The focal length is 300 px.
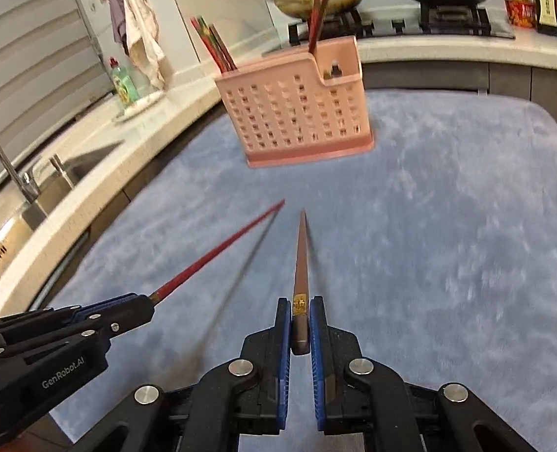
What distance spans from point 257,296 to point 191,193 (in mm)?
235

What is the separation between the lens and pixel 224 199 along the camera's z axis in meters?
0.40

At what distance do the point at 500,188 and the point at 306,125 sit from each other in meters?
0.25

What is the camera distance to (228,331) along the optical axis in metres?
0.25

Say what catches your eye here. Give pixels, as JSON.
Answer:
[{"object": "brown chopstick", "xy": [299, 257]}]

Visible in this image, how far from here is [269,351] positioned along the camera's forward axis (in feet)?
0.28

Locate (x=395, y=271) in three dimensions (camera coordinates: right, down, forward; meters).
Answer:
(0.099, 0.039, 0.244)

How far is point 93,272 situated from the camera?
385 mm

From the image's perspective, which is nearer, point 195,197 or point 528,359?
point 528,359

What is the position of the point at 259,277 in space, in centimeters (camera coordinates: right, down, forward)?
(-1.8, 4.8, 28.7)

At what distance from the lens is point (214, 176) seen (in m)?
0.46

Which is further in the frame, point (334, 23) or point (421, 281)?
point (334, 23)

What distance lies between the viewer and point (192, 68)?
865 millimetres

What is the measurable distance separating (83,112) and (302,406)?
1226 mm

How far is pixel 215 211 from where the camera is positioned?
38.7 cm

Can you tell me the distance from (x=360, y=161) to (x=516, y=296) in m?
0.25

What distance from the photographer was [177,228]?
38.8 cm

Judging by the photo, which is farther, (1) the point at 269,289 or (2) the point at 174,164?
(2) the point at 174,164
